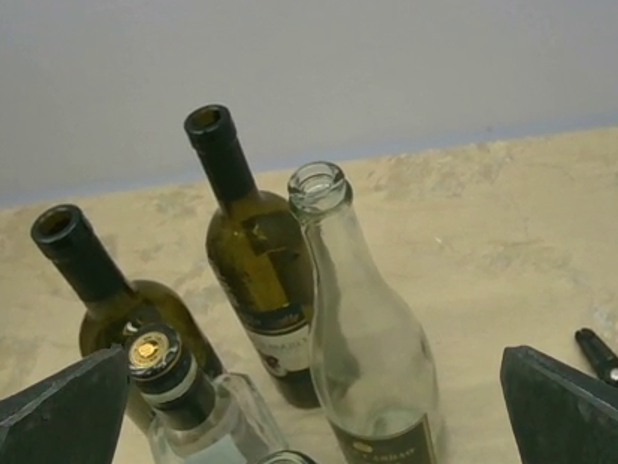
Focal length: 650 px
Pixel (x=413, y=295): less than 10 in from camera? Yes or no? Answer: No.
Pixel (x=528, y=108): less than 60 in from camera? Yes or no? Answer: Yes.
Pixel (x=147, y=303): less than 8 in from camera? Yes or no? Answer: No.
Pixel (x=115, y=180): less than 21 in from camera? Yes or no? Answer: No.
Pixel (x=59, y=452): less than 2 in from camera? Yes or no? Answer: No.
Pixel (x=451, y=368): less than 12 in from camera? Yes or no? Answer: No.
